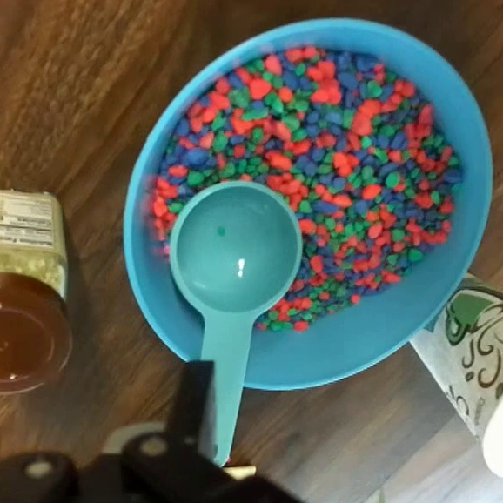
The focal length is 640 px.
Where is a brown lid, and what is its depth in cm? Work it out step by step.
Location: (3, 331)
Edges: (4, 273), (4, 392)
Size in the image = 392 - 273 = 119 px
Real size ≈ 4.5 cm
Distance = focal length × real size / size in the image = 640 × 4.5 / 119 = 24.2 cm
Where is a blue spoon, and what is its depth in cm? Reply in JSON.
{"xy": [235, 233], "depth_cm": 31.5}
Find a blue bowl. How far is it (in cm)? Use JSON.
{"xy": [297, 359], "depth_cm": 34.2}
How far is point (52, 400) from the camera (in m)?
0.371
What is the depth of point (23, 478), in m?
0.104
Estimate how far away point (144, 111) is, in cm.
30.4
